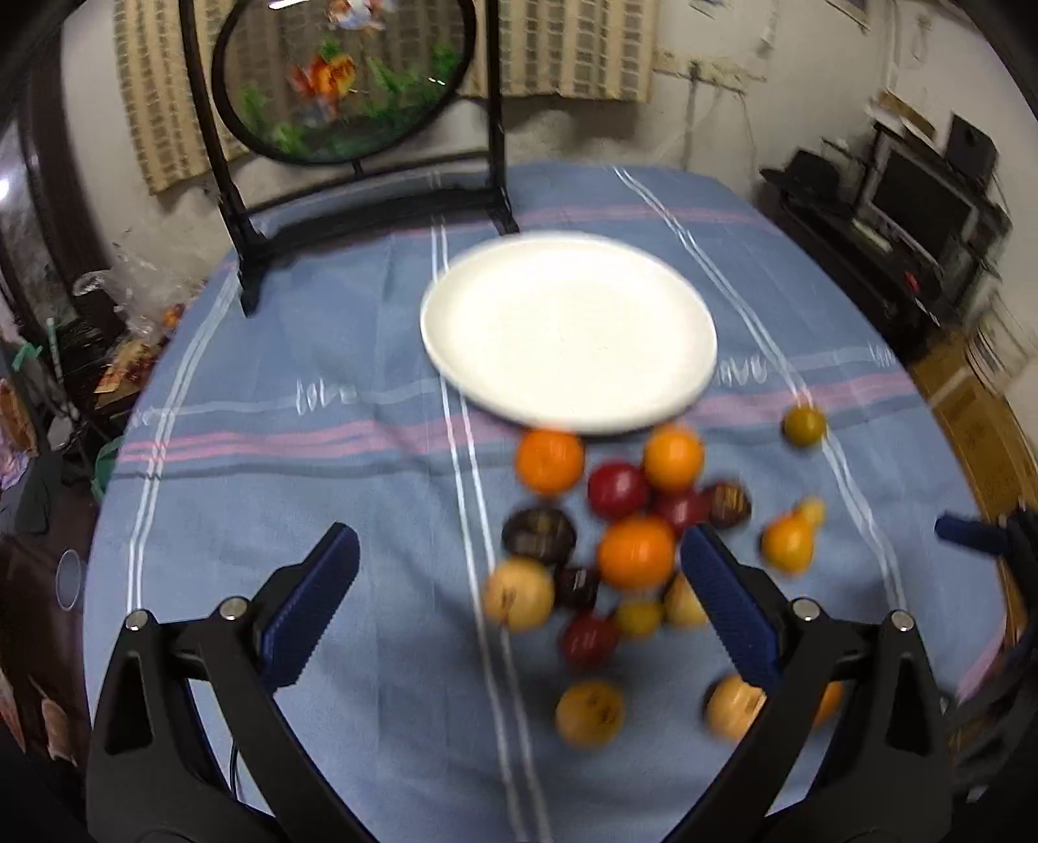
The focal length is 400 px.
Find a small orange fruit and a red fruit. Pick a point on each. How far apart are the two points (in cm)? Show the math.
Small orange fruit: at (549, 458), depth ≈ 24.9 cm
Red fruit: at (617, 490), depth ≈ 23.3 cm
Difference across the image ≈ 4.4 cm
Depth difference = 24.9 − 23.3 = 1.6 cm
Straight-line distance = √(difference across the image² + depth difference²) = √(4.4² + 1.6²) = 4.7 cm
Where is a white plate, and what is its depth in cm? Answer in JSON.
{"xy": [564, 332], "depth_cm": 35.3}
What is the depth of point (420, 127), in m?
0.36
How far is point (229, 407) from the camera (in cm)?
30.4
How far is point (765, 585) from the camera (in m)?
0.07
